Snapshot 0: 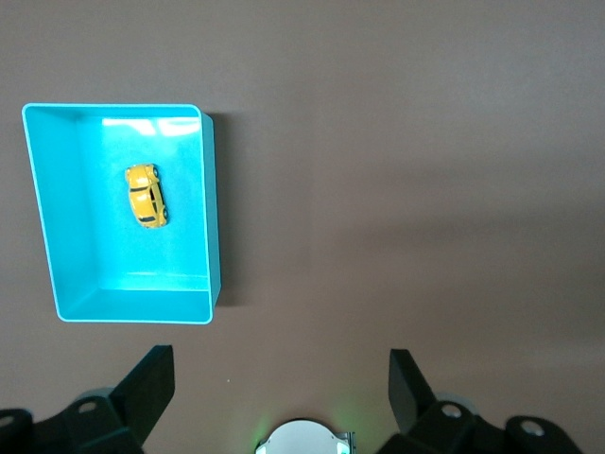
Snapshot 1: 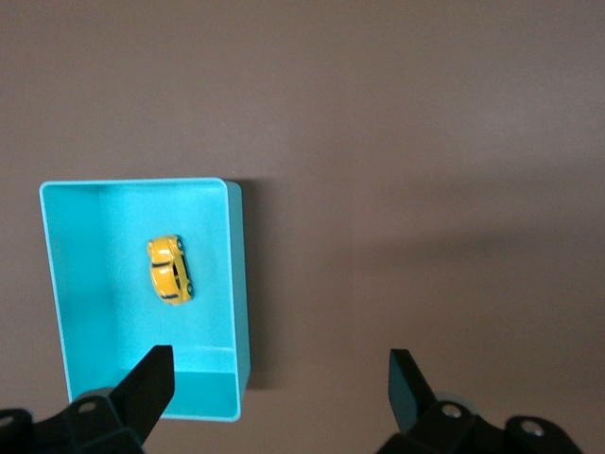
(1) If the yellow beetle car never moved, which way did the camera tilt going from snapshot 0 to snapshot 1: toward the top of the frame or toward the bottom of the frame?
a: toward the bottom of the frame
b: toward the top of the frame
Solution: b
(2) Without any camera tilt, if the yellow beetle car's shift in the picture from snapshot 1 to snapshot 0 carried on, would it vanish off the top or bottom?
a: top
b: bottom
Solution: a
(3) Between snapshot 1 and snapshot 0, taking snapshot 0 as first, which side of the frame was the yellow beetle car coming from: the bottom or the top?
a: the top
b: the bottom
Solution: a
